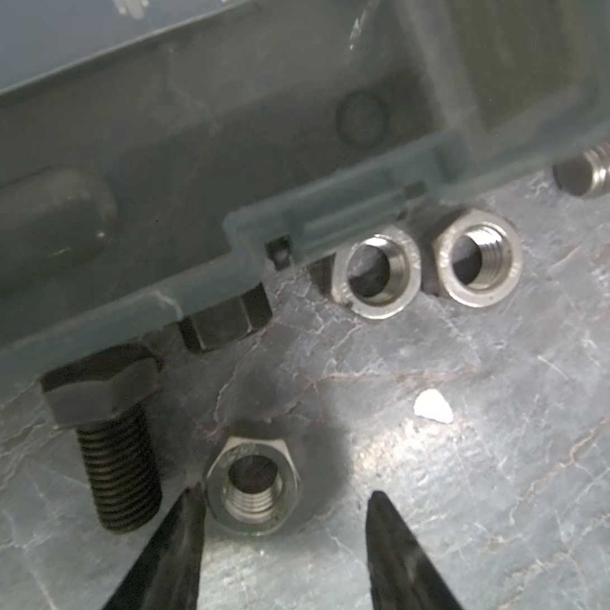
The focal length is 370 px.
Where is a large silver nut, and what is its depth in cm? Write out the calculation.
Location: (378, 305)
Endpoints: (331, 298), (420, 257)
Span in the image = sqrt((420 - 331)^2 + (298 - 257)^2) = 98 px
Real span: about 2.6 cm
Distance = focal length * real span / span in the image = 370 * 2.6 / 98 = 9.8 cm
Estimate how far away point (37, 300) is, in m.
0.100
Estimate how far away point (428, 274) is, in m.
0.105
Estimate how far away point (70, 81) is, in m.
0.098
